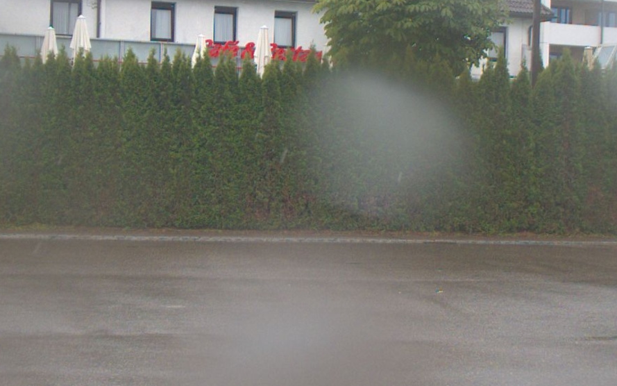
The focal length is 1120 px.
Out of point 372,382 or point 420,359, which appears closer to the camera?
point 372,382

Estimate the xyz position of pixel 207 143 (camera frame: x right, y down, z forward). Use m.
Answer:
(-1.78, -0.83, 19.55)

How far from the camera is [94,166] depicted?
1928 centimetres

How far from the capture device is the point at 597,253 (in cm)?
2050

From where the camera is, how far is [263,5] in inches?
1756

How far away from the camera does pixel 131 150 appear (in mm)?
19433

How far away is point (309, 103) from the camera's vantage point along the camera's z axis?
19814mm

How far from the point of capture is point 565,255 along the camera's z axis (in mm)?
20471

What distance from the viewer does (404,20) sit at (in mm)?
25031

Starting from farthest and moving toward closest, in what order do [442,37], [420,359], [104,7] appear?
[104,7], [442,37], [420,359]

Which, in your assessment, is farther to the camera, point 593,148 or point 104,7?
point 104,7

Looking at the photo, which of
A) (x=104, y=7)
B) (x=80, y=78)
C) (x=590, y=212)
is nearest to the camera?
(x=80, y=78)

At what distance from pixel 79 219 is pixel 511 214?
7641mm

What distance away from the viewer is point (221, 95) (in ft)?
64.3

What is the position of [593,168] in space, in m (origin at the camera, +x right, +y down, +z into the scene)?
(5.10, -0.42, 20.45)

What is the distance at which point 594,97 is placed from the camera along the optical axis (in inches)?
805

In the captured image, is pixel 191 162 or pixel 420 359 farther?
pixel 191 162

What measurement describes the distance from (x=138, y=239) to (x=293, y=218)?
2972 mm

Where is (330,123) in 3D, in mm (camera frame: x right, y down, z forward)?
(381, -1176, 19820)

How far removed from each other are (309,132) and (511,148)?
3.63m

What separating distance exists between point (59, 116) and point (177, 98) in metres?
2.07

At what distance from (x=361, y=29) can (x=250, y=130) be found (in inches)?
156

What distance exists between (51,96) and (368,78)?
558cm
